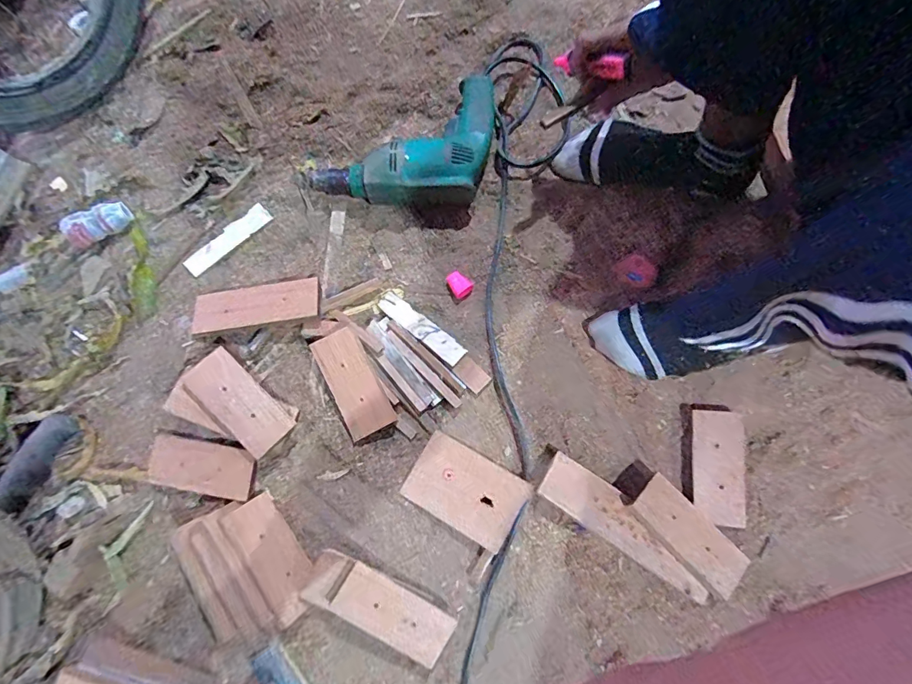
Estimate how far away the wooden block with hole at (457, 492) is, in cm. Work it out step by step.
Endpoints: (414, 463), (513, 522)
True size ≈ 13.0 cm
Size in the image = √((513 − 414)² + (522 − 463)²) = 115 px
Focal length ≈ 450 px
Depth = focal length × true size ÷ size in the image = 450 × 13.0 ÷ 115 = 50.9 cm
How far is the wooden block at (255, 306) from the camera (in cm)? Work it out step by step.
Endpoints: (193, 316), (320, 298)
True size ≈ 15.6 cm
Size in the image = √((320 − 193)² + (316 − 298)²) = 128 px
Depth = focal length × true size ÷ size in the image = 450 × 15.6 ÷ 128 = 54.8 cm
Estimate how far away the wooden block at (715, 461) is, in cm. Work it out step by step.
Endpoints: (717, 410), (719, 526)
True size ≈ 13.1 cm
Size in the image = √((719 − 717)² + (526 − 410)²) = 116 px
Depth = focal length × true size ÷ size in the image = 450 × 13.1 ÷ 116 = 50.8 cm
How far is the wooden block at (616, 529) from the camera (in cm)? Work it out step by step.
Endpoints: (540, 481), (709, 594)
True size ≈ 22.4 cm
Size in the image = √((709 − 540)² + (594 − 481)²) = 203 px
Depth = focal length × true size ÷ size in the image = 450 × 22.4 ÷ 203 = 49.7 cm
